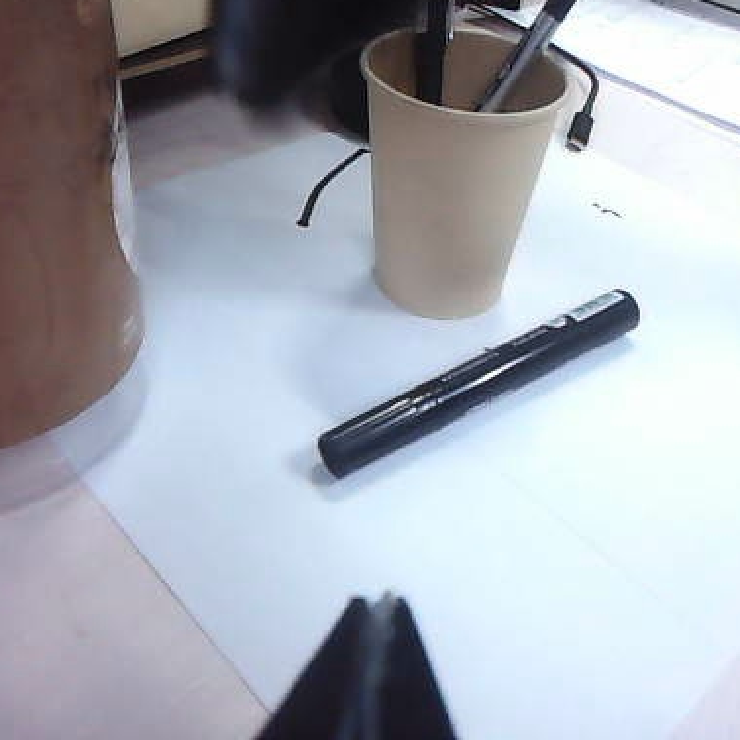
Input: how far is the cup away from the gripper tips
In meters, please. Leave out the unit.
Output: 0.215
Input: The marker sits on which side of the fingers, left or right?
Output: right
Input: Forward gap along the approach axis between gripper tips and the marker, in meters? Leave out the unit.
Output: 0.181
